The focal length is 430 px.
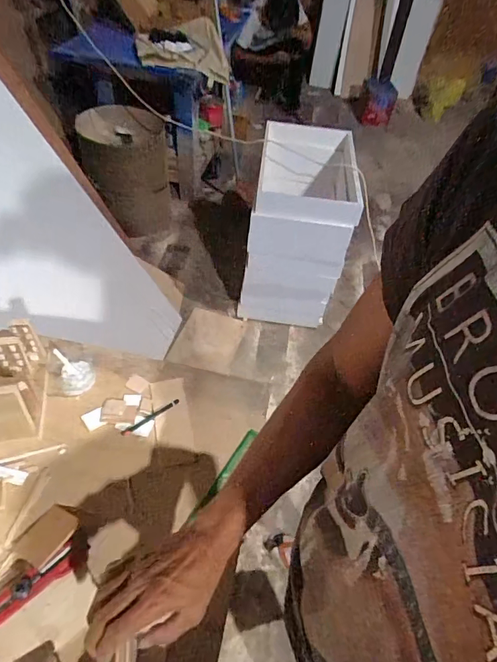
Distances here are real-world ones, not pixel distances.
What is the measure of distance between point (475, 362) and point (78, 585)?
21.54 inches

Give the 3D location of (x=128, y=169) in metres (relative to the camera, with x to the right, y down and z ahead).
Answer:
(-0.655, -0.884, 2.397)

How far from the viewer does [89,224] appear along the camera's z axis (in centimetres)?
178.4

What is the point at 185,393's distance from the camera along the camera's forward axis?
2.552ft

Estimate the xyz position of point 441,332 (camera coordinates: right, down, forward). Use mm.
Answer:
(113, 1, 251)

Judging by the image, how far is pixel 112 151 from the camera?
2.34m

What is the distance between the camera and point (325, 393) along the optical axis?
1.446 feet

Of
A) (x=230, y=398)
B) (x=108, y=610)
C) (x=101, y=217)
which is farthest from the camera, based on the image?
(x=101, y=217)

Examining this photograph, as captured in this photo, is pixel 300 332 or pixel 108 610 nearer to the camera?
pixel 108 610

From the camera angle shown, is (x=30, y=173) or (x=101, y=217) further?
(x=101, y=217)

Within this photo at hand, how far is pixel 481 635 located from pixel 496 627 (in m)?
0.01

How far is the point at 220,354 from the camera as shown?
1.86 m

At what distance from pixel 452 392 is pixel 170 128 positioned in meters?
2.65

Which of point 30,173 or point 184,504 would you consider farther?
point 30,173

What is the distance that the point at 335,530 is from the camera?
0.36 meters

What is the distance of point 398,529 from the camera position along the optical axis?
288 millimetres

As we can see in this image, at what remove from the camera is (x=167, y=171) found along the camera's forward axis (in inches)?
103.31

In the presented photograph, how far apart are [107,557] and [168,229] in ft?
7.50

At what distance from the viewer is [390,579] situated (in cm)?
29.1

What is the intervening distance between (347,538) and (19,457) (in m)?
0.53

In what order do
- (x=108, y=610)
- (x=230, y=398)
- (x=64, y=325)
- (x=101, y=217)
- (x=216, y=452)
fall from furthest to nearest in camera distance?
(x=101, y=217)
(x=64, y=325)
(x=230, y=398)
(x=216, y=452)
(x=108, y=610)

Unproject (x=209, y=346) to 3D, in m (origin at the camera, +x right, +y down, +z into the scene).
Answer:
(-0.168, 0.066, 1.893)

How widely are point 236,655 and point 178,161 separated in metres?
2.46
